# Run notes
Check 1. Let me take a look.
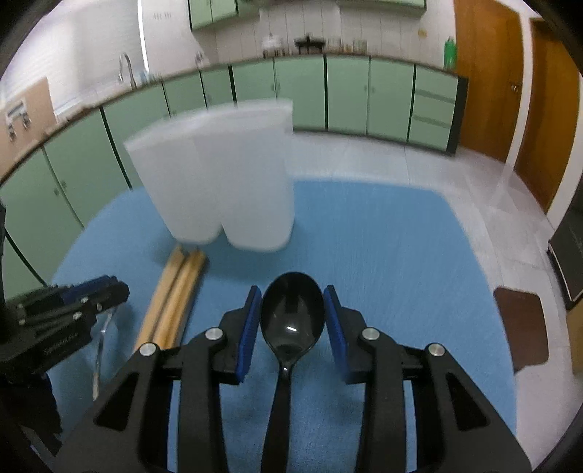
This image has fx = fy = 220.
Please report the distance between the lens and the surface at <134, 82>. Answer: 114.6 cm
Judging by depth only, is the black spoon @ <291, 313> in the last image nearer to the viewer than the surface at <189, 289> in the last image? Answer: Yes
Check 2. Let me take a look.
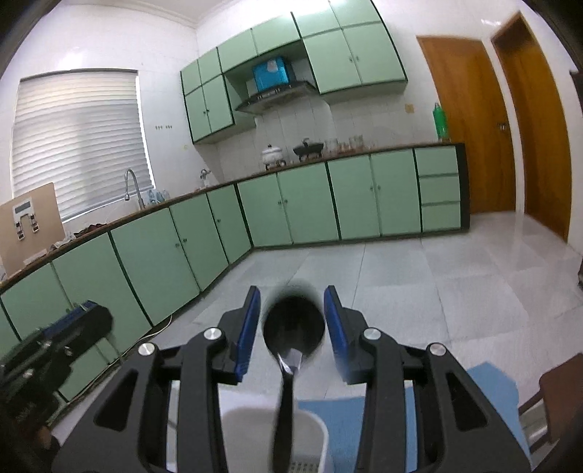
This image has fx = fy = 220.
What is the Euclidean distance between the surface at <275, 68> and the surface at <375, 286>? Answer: 212.8 cm
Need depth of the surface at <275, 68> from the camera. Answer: 174.4 cm
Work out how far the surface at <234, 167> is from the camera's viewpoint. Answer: 265.2 cm
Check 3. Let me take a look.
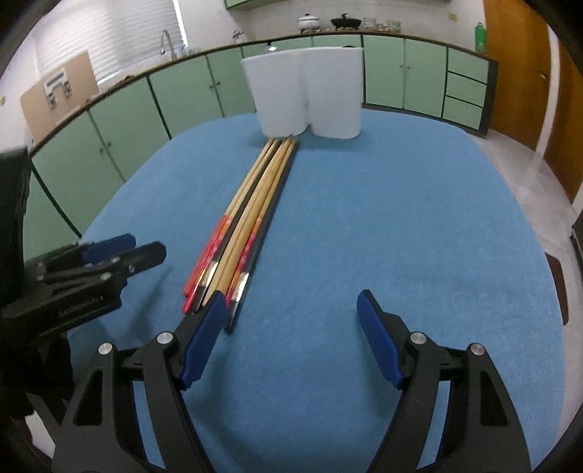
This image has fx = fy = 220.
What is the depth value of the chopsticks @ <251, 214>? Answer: 18.0 cm
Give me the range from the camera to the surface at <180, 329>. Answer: 7.8 cm
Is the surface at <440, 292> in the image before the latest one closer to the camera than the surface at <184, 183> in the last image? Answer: No
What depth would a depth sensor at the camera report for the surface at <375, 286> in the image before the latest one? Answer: 124.0 cm
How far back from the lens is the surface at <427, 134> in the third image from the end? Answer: 147.0 cm
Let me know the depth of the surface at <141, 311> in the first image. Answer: 16.8 cm
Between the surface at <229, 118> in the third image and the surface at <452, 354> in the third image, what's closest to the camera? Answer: The surface at <452, 354> in the third image
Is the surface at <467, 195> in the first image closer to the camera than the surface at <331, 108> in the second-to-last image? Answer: Yes
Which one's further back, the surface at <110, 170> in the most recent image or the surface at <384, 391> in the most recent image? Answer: The surface at <110, 170> in the most recent image
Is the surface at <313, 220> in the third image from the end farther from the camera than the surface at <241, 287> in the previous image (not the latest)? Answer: No
